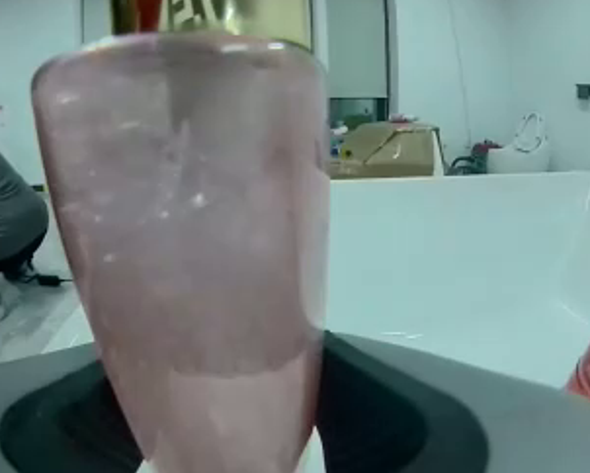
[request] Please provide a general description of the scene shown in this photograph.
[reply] A translucent pinkish container with a shiny gold top is held close to the camera between dark gripper fingers. Behind it is a glossy white tub-like surface, with a cardboard box and a white bag beyond its rim. Part of a person in dark clothing is visible at the left edge of the room.
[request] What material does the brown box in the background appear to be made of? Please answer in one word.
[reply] Cardboard
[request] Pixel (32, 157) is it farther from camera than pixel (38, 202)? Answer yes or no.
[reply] Yes.
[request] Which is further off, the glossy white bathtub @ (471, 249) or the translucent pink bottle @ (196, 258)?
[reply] The glossy white bathtub.
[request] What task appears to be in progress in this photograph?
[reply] Gripping and moving a bottle
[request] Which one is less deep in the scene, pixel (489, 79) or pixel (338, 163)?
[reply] Pixel (338, 163).
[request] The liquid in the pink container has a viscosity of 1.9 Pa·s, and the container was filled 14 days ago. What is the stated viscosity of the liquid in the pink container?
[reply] 1.9 Pa·s
